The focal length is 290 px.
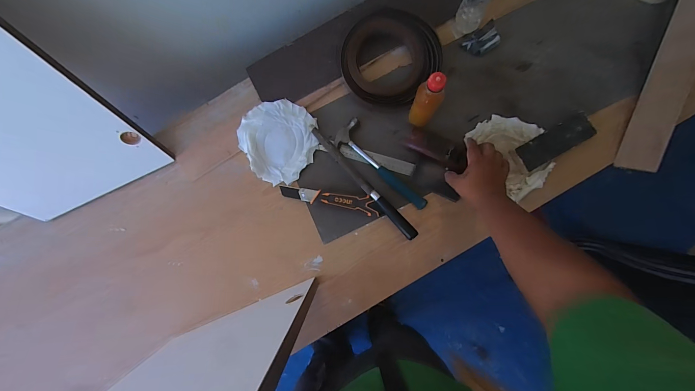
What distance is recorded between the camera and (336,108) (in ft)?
2.206

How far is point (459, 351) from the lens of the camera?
3.717 ft

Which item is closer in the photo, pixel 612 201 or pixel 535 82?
pixel 535 82

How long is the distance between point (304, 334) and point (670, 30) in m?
0.986

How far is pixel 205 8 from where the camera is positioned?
0.712 metres

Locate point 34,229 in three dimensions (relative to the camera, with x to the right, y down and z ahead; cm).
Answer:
(-73.5, 8.0, 68.8)

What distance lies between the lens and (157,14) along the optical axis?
664mm

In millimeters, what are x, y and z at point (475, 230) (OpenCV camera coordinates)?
(264, 72, 602)

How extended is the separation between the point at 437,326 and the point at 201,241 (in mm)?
935

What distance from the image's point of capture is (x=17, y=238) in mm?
693

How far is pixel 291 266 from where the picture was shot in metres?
0.646

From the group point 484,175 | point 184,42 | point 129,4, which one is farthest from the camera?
point 184,42

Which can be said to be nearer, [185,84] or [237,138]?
[237,138]

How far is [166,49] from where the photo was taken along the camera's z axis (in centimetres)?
70.1

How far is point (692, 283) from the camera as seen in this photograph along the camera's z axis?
2.153 feet

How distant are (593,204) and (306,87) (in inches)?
54.94

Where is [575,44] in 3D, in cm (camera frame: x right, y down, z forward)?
(50.4, -33.6, 64.8)

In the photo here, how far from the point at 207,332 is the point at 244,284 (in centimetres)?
11.5

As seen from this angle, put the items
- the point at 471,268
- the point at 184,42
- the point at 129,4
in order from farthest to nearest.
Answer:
the point at 471,268, the point at 184,42, the point at 129,4

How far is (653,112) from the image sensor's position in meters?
0.587

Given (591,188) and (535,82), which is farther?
(591,188)

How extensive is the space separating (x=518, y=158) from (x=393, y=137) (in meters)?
0.262

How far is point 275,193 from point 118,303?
418mm
